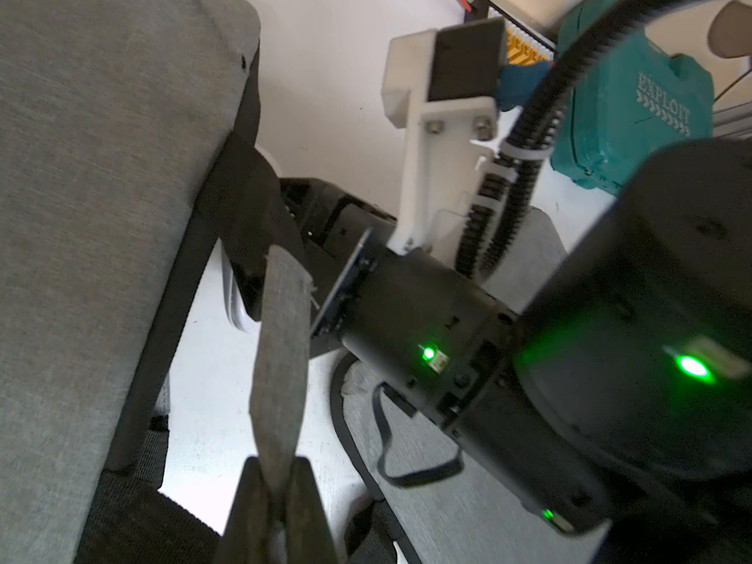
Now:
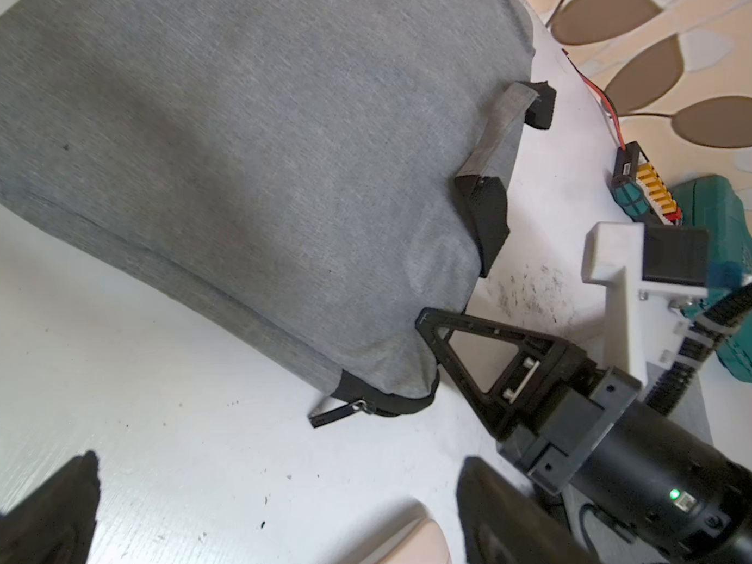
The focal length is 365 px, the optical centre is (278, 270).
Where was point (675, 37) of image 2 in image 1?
out of view
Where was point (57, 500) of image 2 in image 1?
on the gripper
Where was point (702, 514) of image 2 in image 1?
moved
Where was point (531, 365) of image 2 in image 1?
moved
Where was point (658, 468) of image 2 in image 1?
moved
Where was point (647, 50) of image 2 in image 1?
out of view
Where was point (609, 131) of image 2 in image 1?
out of view
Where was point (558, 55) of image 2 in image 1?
out of view
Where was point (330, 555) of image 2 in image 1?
out of view
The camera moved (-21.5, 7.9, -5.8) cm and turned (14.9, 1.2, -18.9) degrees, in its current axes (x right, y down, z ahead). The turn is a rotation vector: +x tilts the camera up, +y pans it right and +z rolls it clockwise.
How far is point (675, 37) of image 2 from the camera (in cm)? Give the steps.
Same point in image 1: out of view, so can't triangulate
Depth by eye ≈ 43.4 cm
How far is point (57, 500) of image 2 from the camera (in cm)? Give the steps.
Same point in image 1: it moves with the camera, so can't triangulate
Depth by eye ≈ 7.8 cm
